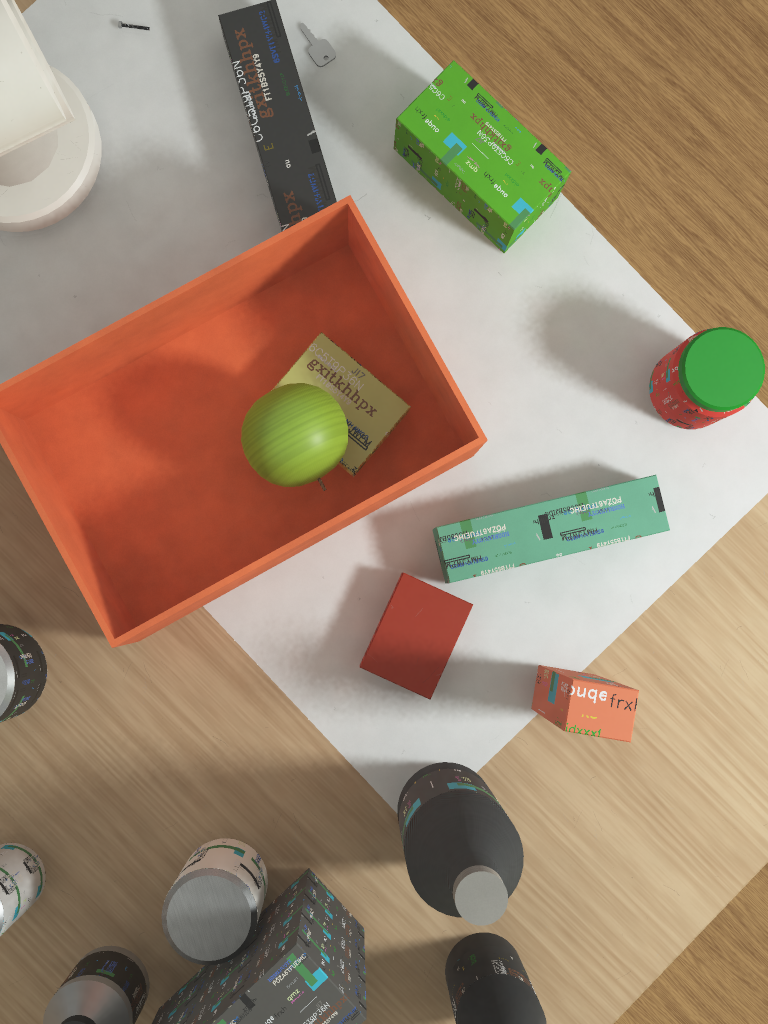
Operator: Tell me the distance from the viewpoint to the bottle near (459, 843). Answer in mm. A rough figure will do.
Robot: 838 millimeters
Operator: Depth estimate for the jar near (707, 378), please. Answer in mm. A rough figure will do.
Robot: 984 millimeters
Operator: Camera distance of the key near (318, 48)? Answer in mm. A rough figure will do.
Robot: 1096 millimeters
